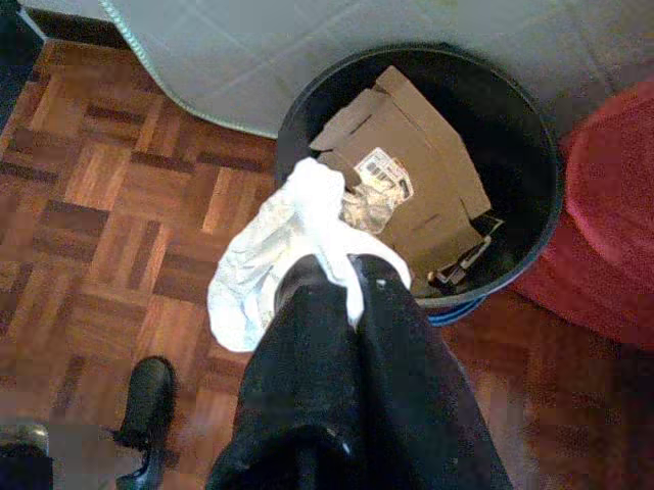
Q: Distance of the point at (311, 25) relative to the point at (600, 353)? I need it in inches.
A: Roughly 24.3 inches.
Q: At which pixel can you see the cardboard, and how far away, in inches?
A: (412, 173), 20.3 inches
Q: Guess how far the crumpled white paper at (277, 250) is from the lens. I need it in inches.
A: Roughly 4.3 inches.
